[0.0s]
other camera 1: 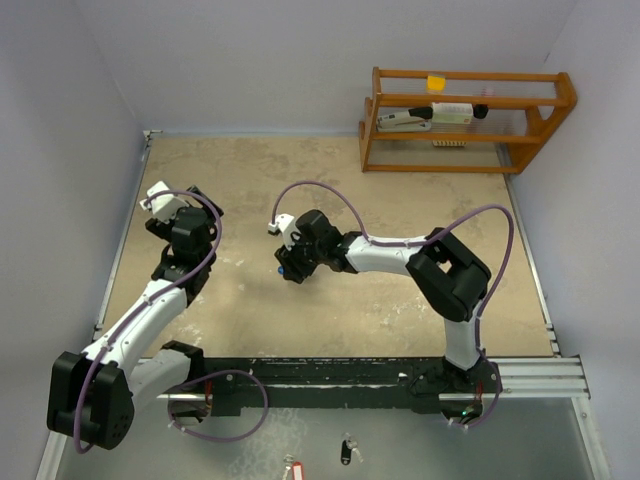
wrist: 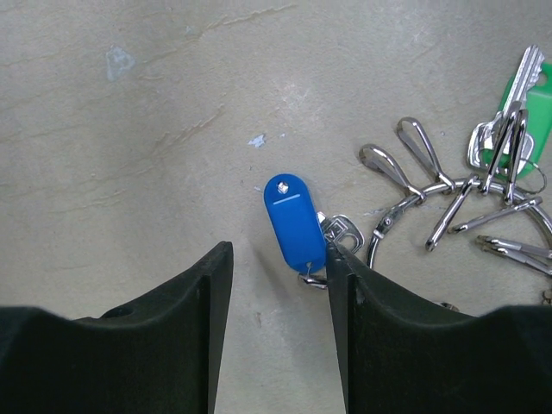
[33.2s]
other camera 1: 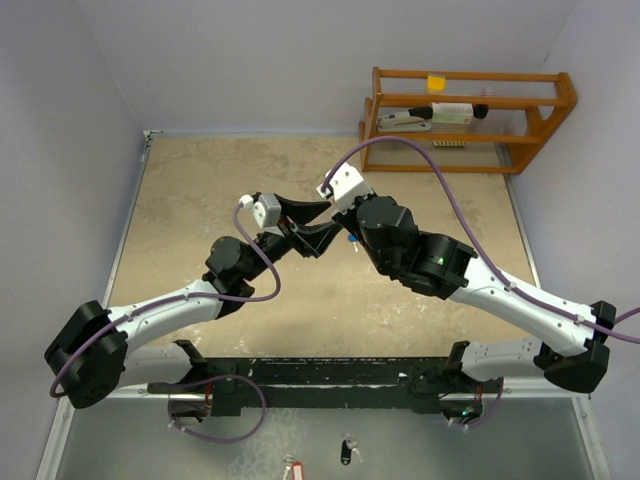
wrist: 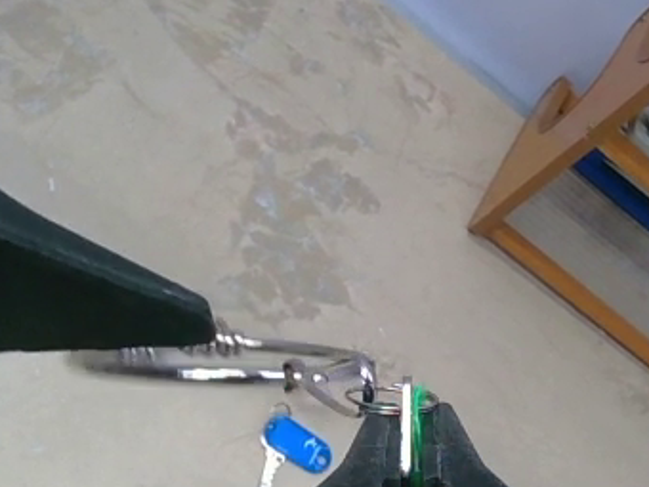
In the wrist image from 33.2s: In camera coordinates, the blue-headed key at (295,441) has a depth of 0.475 meters.
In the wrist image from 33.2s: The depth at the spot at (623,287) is 0.641 meters.
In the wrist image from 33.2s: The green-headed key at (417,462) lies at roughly 0.106 meters from the camera.
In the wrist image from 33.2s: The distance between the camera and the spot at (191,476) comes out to 0.449 meters.
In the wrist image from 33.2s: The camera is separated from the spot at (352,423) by 0.499 meters.
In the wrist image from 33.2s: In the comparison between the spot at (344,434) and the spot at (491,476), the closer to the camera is the spot at (491,476).
